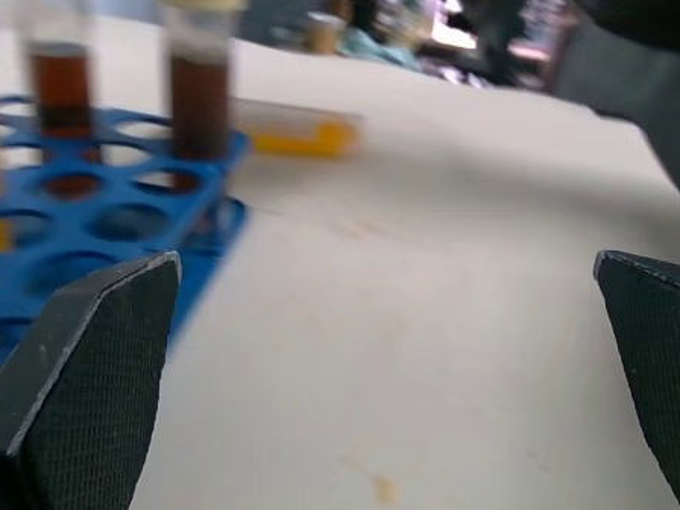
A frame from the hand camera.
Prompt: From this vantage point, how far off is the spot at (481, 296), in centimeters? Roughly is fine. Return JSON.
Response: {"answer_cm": 28}

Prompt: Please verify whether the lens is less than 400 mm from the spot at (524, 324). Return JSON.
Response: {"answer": true}

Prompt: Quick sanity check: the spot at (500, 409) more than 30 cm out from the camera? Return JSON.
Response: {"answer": false}

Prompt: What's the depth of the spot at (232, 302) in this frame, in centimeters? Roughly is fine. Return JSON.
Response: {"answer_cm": 25}

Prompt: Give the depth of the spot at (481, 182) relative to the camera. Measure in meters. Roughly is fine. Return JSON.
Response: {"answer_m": 0.39}

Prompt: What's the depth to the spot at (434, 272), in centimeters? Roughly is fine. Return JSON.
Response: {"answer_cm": 29}

